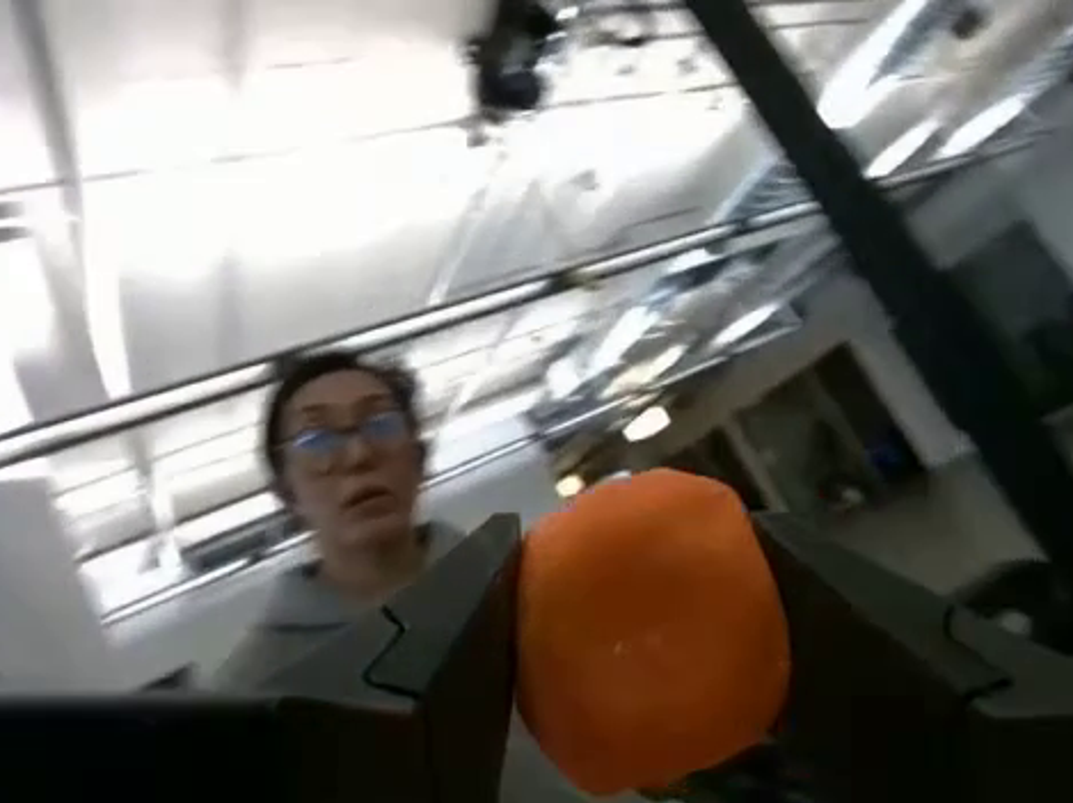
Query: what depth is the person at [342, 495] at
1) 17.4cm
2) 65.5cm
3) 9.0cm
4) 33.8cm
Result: 2) 65.5cm
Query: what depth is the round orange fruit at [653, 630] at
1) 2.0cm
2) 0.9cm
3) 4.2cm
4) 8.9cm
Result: 4) 8.9cm
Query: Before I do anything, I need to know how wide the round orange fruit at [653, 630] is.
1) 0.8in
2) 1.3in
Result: 2) 1.3in
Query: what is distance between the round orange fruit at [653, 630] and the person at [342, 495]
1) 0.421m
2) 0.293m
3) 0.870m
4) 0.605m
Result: 4) 0.605m
